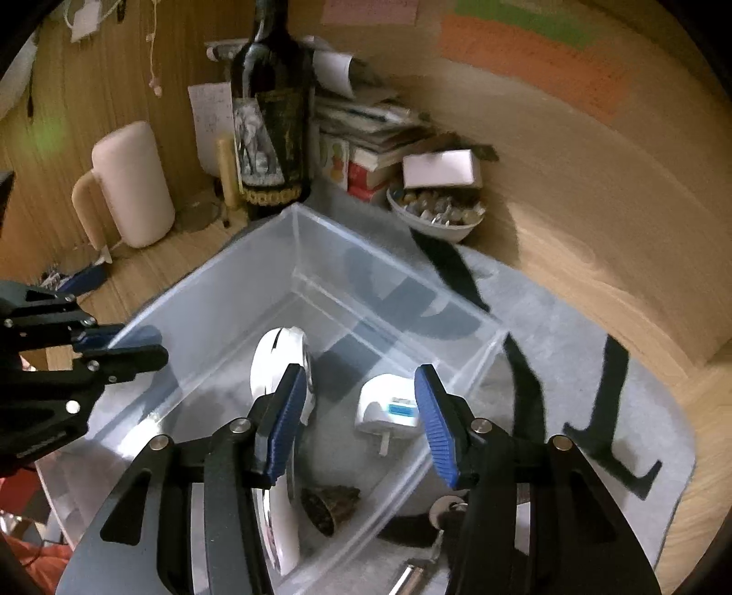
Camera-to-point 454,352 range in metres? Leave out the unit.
0.175
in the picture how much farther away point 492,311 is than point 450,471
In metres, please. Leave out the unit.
0.179
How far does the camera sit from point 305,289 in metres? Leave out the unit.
0.235
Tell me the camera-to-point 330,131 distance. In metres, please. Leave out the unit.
0.244
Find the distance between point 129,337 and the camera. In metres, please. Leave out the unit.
0.120
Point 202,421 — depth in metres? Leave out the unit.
0.163
